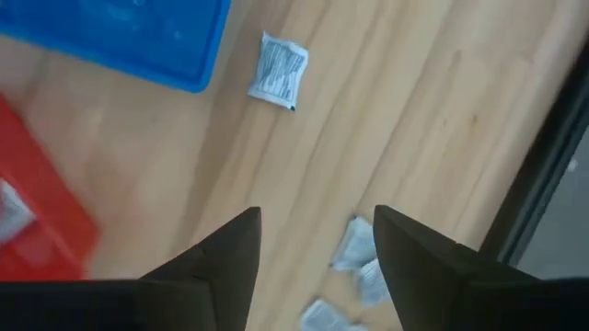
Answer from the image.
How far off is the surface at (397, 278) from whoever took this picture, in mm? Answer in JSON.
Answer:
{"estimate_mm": 87}
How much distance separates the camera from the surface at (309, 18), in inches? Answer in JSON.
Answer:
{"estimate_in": 9}
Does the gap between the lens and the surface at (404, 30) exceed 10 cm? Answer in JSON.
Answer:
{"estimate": true}
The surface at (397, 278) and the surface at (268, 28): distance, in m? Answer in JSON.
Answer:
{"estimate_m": 0.20}
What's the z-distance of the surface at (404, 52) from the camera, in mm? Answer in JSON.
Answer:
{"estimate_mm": 244}
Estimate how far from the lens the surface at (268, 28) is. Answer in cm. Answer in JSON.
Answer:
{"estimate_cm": 22}
